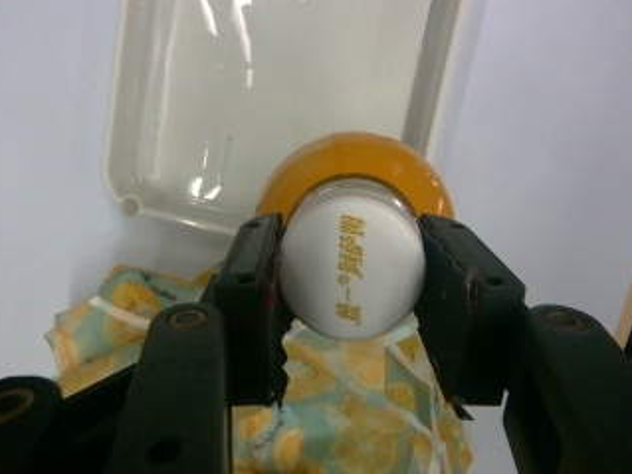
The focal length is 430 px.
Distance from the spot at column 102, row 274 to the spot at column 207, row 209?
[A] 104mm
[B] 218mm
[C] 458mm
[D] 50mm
[A]
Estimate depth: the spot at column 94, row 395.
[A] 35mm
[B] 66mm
[B]
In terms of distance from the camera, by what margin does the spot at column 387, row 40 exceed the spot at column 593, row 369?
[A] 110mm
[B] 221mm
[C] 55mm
[B]
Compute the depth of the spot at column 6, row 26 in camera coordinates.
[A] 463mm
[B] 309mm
[B]
